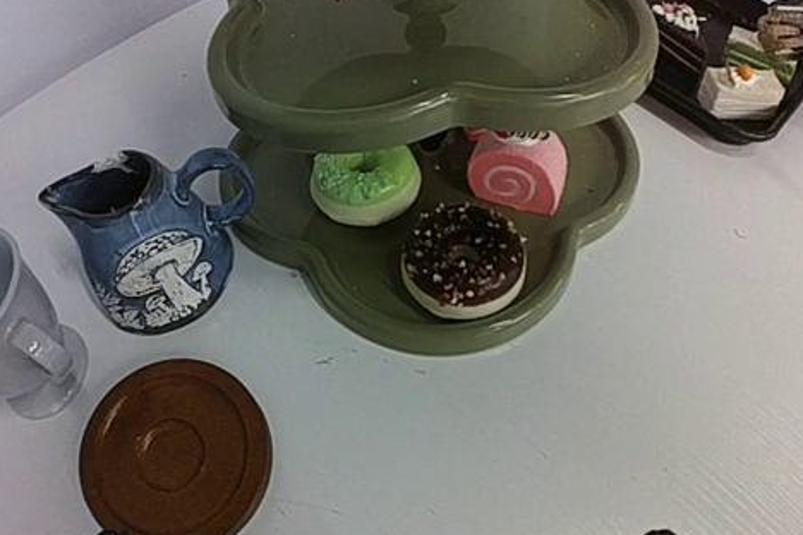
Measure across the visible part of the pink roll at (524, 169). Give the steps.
True size ≈ 5.9 cm
Edge pixels: (469, 159), (565, 178)
Size in the image = √((565 - 469)² + (178 - 159)²) = 98 px
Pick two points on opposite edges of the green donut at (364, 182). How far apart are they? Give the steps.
True size ≈ 6.7 cm
Edge pixels: (311, 193), (421, 183)
Size in the image = √((421 - 311)² + (193 - 183)²) = 110 px
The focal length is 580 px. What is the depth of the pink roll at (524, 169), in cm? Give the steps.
Depth = focal length × true size / size in the image = 580 × 5.9 / 98 = 34.9 cm
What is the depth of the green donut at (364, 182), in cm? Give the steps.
Depth = focal length × true size / size in the image = 580 × 6.7 / 110 = 35.3 cm
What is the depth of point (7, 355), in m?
0.245
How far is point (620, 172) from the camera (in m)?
0.364
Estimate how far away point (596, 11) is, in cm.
26.4
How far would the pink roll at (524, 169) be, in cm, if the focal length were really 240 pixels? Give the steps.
Depth = focal length × true size / size in the image = 240 × 5.9 / 98 = 14.4 cm
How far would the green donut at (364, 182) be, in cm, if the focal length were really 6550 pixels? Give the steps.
Depth = focal length × true size / size in the image = 6550 × 6.7 / 110 = 399.0 cm
